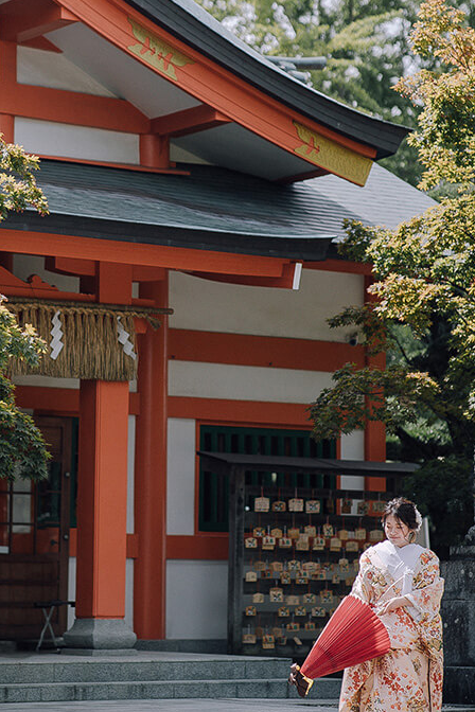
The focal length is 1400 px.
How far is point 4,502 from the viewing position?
1411 cm

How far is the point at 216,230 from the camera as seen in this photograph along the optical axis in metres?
12.3

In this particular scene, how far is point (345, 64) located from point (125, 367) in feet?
70.6

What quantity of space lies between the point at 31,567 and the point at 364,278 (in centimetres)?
475

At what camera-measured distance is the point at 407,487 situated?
53.1 ft

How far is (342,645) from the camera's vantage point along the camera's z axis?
7875 mm

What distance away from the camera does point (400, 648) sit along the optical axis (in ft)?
26.2

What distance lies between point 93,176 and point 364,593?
20.4ft

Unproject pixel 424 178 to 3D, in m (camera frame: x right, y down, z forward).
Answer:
(1.89, -1.80, 14.09)

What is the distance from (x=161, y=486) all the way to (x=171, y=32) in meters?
4.39

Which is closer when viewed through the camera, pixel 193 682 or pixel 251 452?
pixel 193 682

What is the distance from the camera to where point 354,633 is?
7.90m

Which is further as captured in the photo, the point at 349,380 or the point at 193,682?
the point at 349,380

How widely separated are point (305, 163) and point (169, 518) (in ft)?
12.8

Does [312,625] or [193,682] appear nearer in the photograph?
[193,682]

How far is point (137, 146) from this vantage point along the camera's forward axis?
14.0 m

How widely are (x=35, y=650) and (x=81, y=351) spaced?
10.4 feet

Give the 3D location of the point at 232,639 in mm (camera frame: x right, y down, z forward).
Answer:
(-43, 2675, 13362)

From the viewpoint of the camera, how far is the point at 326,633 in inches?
311

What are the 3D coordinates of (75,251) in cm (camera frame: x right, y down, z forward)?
(-138, -89, 1199)

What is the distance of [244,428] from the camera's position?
48.3 feet
